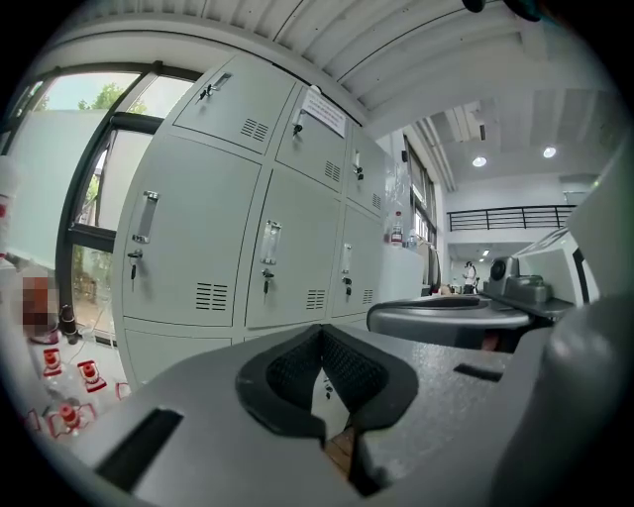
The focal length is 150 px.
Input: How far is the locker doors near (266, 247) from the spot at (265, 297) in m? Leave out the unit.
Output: 0.130
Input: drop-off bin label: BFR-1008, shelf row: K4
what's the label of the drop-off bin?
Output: the drop-off bin label is BFR-1008.
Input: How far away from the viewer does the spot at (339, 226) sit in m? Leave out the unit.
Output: 0.518
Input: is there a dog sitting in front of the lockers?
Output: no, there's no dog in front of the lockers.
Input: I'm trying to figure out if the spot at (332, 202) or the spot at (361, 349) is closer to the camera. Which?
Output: spot at (361, 349)
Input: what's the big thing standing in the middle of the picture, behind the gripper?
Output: it's a light grey set of metal lockers with keys in the locks.
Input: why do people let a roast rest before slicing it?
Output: resting lets the juices settle back into the meat so fewer run out when you cut it.
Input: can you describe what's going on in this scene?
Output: it's a wide fisheye view of a bright indoor space, with a grey metal locker unit in the middle and tall dark-framed windows on the left. some clear bottles with red and white labels sit at the lower left, and the right side opens onto a white hall with a black railing up high. a grey gripper with black padding fills the bottom of the view.
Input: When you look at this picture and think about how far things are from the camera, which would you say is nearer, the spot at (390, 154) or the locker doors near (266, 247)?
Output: locker doors near (266, 247)
